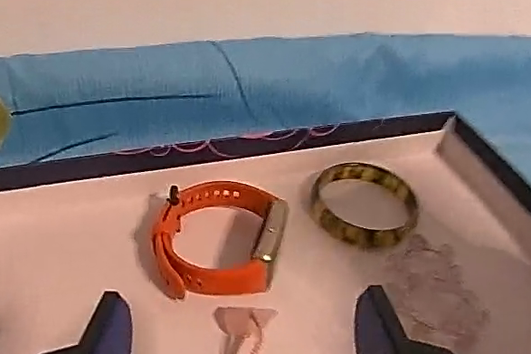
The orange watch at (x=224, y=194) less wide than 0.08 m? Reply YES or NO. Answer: YES
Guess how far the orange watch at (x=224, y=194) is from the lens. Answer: The orange watch at (x=224, y=194) sits about 28.9 cm away.
